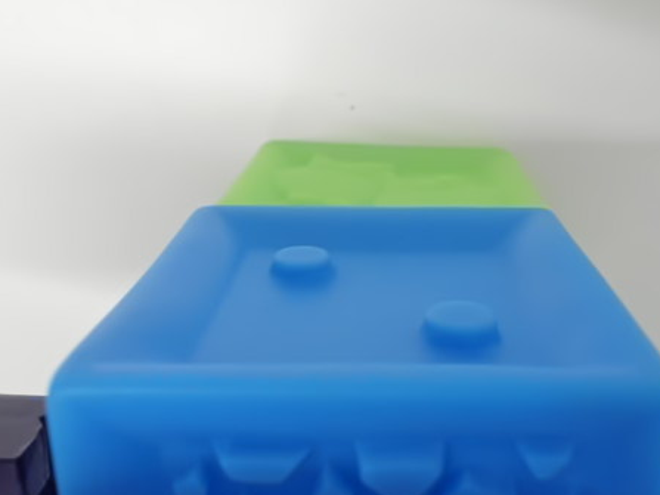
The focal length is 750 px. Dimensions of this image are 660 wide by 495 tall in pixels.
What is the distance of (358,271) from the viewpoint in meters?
0.093

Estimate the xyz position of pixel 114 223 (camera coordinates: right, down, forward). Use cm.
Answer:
(-4.8, -0.5, 17.3)

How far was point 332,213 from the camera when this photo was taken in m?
0.108

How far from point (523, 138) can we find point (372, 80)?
3.5cm

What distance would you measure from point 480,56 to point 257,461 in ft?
0.360

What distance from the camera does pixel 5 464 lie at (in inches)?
3.78

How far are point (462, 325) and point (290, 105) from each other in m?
0.097

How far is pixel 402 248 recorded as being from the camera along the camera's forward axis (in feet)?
0.327

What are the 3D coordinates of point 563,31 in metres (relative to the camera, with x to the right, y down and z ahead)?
(0.049, -0.045, 0.152)

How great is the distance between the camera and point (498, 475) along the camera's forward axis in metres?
0.071

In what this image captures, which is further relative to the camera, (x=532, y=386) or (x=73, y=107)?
(x=73, y=107)

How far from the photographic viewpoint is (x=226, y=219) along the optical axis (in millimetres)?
109

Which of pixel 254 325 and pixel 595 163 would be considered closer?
pixel 254 325

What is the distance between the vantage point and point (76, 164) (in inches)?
6.67

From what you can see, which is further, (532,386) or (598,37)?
(598,37)

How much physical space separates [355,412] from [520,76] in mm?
107

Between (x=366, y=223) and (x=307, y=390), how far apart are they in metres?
0.040

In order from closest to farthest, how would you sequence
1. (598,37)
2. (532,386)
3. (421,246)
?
(532,386) < (421,246) < (598,37)

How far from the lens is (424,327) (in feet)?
0.253

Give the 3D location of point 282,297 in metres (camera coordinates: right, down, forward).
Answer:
(-0.005, 0.006, 0.086)

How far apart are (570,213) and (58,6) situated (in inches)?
4.64

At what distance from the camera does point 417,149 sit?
0.158m

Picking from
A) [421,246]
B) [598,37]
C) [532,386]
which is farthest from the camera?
[598,37]
